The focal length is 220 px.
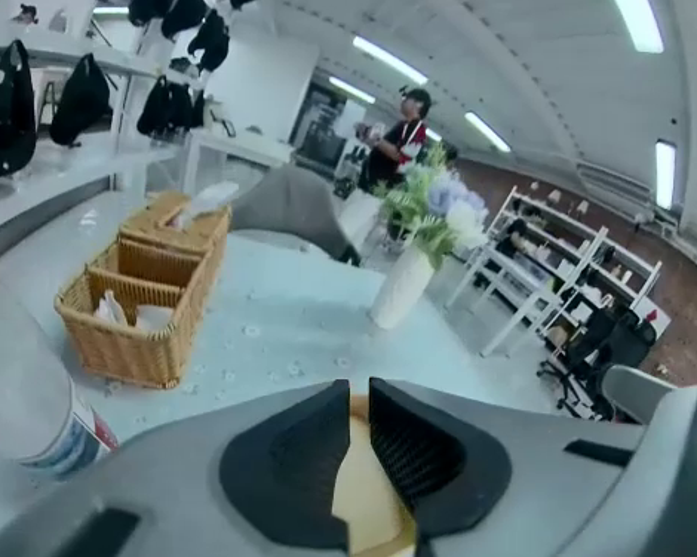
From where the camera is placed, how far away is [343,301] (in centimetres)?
45.9

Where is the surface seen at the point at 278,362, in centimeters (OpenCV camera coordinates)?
(-9.4, 11.3, 28.5)

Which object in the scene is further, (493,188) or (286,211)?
(493,188)

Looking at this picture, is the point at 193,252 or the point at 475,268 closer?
the point at 193,252

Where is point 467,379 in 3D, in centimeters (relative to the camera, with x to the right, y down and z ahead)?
(23.7, 20.5, 39.7)

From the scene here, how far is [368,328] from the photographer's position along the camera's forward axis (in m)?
0.42

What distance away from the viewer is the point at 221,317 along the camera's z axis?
11.72 inches

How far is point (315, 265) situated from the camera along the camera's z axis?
1.726ft

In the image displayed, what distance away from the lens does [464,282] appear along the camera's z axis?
2.11 metres

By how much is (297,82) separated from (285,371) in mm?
5116

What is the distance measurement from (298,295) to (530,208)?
464.3 centimetres

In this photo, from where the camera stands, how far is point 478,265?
2.01 metres

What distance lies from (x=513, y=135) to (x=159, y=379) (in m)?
5.33

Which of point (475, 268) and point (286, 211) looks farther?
point (475, 268)

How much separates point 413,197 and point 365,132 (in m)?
1.44

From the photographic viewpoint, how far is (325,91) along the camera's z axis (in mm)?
3999

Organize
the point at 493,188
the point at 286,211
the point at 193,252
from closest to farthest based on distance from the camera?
the point at 193,252 → the point at 286,211 → the point at 493,188

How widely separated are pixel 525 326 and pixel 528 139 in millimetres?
3337

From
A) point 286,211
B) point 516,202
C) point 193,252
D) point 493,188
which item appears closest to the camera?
point 193,252

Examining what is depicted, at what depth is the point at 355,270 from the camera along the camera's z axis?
1.943ft

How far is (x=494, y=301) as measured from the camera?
10.790 ft

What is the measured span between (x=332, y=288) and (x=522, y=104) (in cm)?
392.0

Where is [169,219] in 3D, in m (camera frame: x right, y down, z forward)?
(-0.256, -0.082, 0.266)
